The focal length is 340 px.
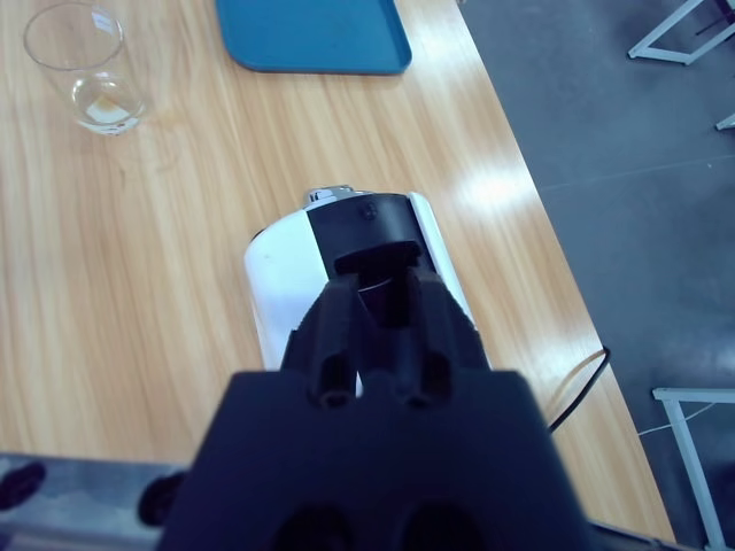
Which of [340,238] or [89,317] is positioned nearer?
[340,238]

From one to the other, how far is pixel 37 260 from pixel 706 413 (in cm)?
229.6

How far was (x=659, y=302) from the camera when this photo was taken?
1.653 metres

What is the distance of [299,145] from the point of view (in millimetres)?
395

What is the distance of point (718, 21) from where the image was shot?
104.30 inches

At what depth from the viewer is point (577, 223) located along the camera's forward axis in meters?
1.600

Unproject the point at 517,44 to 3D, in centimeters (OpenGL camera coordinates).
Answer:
(73.8, 130.4, -177.7)

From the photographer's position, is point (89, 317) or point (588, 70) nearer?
point (89, 317)

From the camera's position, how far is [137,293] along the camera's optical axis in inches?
12.04

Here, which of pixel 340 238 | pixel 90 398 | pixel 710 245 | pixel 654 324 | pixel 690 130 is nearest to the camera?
pixel 340 238

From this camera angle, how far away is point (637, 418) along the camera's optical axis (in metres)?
1.434

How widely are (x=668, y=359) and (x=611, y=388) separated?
5.089 ft

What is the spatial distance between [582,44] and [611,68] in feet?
0.760

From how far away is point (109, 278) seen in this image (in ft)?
0.990

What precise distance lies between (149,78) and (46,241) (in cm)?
19.9

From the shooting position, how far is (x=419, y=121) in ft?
1.513

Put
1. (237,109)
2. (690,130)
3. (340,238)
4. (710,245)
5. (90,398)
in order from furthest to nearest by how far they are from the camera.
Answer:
(690,130) → (710,245) → (237,109) → (90,398) → (340,238)

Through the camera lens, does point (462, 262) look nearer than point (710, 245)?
Yes

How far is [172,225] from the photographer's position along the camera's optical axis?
0.330 meters

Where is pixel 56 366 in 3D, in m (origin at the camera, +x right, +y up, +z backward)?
(-0.263, -0.062, -0.274)

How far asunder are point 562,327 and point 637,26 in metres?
3.030

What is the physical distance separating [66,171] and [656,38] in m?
3.022

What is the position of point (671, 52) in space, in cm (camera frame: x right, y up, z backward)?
(197.0, 160.6, -218.7)
